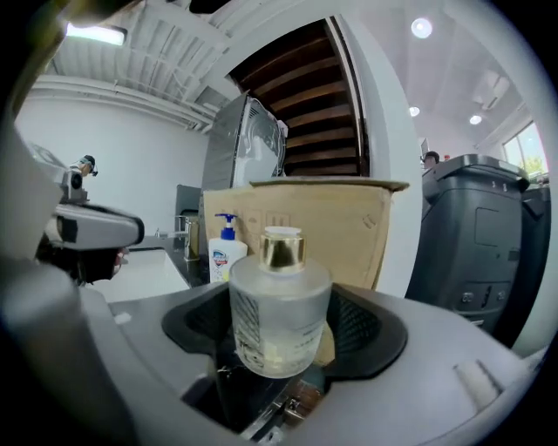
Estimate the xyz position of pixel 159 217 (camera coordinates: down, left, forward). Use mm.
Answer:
(-48, 2018, 1725)

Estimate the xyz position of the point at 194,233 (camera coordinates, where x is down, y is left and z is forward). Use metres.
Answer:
(0.048, 0.323, 0.442)

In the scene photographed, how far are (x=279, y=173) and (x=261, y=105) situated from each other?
59.3 centimetres

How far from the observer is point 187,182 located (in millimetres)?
2070

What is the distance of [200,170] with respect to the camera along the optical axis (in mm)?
2254

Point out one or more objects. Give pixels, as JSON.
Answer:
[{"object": "bottle", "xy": [280, 319]}]

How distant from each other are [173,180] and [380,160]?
2.727 m

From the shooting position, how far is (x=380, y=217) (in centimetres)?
14.5

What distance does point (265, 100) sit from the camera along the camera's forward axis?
1.351 metres

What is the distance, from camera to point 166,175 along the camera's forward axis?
1752mm

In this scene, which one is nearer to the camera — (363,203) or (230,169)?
(363,203)

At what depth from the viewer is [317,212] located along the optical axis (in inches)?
7.36

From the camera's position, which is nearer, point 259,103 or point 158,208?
point 259,103

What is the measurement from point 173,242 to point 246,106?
3.388 ft

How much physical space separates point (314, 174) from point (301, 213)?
2.061 m

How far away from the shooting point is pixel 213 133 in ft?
3.184

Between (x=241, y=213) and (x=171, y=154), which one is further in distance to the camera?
(x=171, y=154)

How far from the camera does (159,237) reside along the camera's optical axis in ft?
1.130
